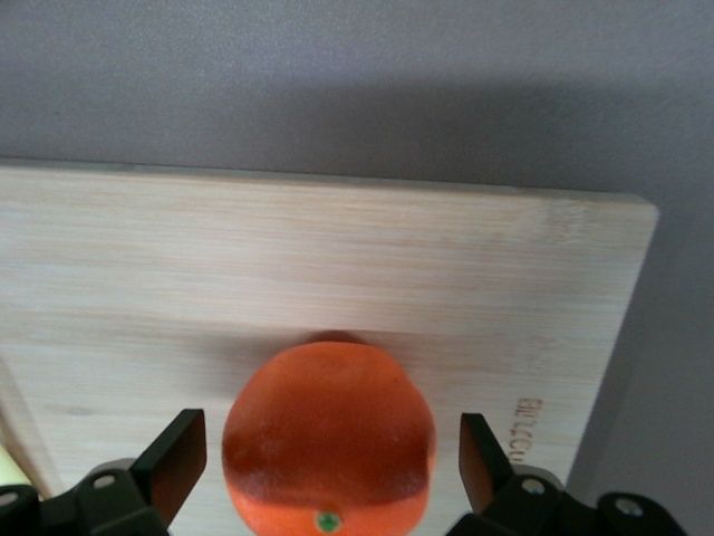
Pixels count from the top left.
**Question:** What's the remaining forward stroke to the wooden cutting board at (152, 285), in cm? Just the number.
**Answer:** 0.5

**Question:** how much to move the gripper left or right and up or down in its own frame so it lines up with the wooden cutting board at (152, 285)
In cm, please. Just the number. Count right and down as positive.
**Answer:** -6.9, -5.7

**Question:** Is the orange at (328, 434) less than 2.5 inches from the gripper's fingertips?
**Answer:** yes

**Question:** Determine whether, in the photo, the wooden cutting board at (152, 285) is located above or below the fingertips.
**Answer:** above

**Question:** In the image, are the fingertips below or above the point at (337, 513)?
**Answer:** above

